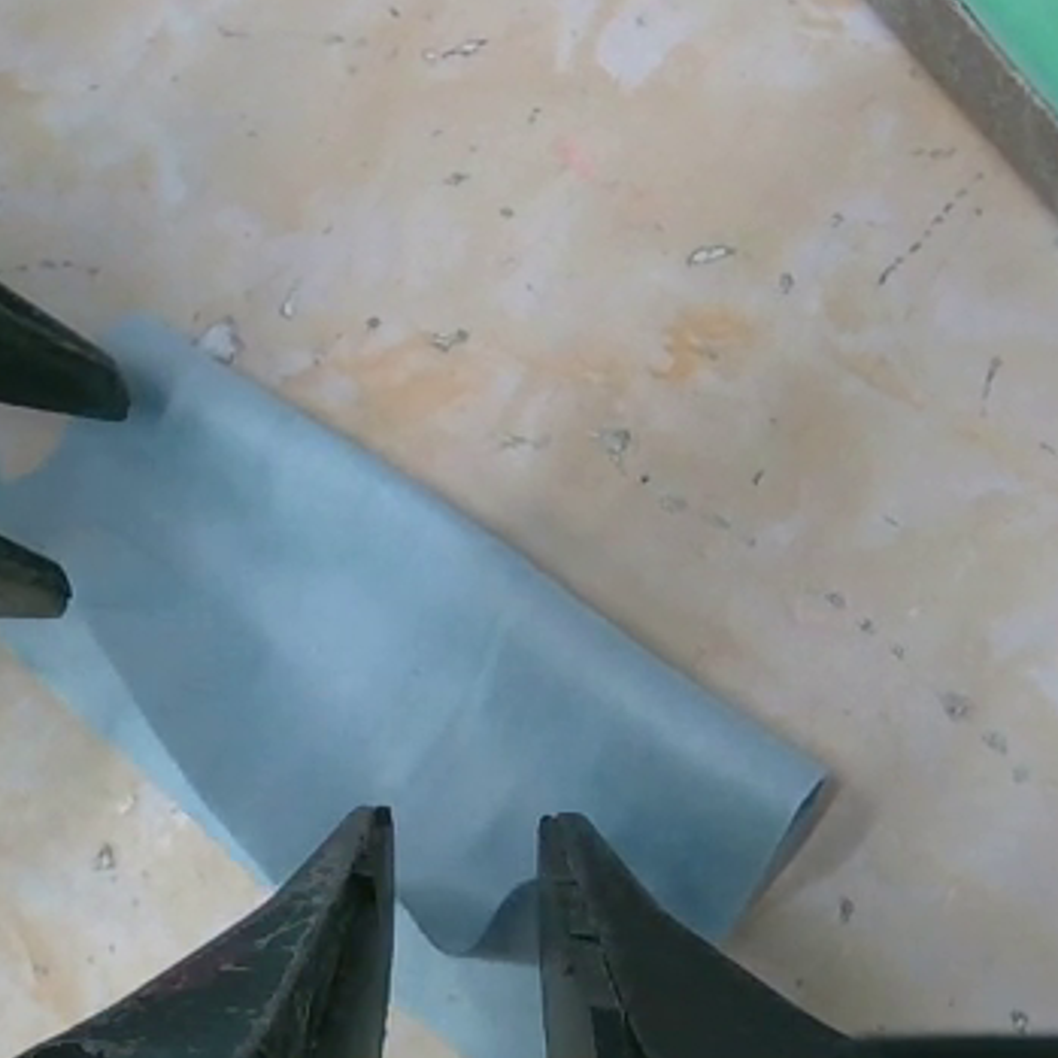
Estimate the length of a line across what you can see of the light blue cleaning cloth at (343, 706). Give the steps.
Real size ~ 6.3 cm
Endpoints: (228, 844), (488, 535)
Size in pixels = sqrt((488 - 228)**2 + (844 - 535)**2) = 404 px
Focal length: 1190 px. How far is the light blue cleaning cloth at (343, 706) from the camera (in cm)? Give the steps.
Depth = focal length * real size / size in pixels = 1190 * 6.3 / 404 = 18.6 cm
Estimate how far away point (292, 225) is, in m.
0.206
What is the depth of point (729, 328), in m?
0.178
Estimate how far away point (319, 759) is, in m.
0.185
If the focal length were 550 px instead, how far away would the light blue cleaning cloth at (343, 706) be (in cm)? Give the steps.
Depth = focal length * real size / size in pixels = 550 * 6.3 / 404 = 8.6 cm
